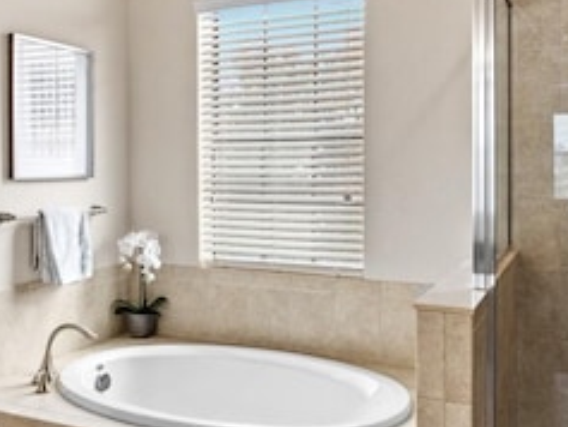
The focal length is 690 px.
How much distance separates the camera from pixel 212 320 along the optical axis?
10.9 feet

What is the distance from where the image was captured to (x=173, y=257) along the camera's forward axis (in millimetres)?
3392

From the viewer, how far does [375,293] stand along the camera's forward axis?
299 centimetres

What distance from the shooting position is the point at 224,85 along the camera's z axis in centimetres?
326

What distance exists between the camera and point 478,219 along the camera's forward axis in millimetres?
2066

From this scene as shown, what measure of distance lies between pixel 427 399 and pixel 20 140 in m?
1.89

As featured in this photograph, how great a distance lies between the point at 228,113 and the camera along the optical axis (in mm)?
3262

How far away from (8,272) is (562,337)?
2.06 metres

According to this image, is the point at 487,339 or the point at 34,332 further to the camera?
the point at 34,332

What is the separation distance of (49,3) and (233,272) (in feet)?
4.77

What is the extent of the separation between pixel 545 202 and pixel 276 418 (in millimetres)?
1416

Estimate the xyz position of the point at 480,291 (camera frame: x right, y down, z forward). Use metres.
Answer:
(0.52, 0.20, 1.91)

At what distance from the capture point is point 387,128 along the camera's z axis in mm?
2923

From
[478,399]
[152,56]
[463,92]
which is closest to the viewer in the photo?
[478,399]

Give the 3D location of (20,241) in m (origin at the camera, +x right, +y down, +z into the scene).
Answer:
(-1.08, 0.11, 2.79)

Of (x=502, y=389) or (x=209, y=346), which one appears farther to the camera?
(x=209, y=346)

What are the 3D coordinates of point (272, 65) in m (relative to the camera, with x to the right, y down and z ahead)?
(-0.06, -0.68, 3.15)

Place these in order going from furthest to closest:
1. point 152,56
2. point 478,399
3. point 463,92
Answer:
1. point 152,56
2. point 463,92
3. point 478,399

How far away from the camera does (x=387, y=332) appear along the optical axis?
9.75 feet

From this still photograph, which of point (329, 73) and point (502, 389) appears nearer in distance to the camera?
point (502, 389)

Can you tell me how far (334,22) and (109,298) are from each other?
65.8 inches

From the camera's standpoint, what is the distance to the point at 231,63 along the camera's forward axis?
10.6 ft

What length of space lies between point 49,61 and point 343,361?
180 cm
